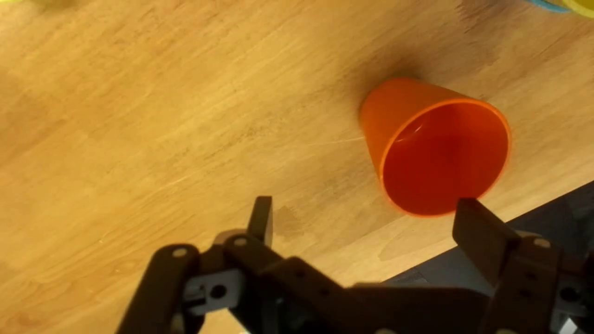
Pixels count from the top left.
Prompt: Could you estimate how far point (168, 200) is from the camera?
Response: Approx. 282 mm.

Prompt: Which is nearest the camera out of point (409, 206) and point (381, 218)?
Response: Point (409, 206).

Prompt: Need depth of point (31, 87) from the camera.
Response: Approx. 227 mm.

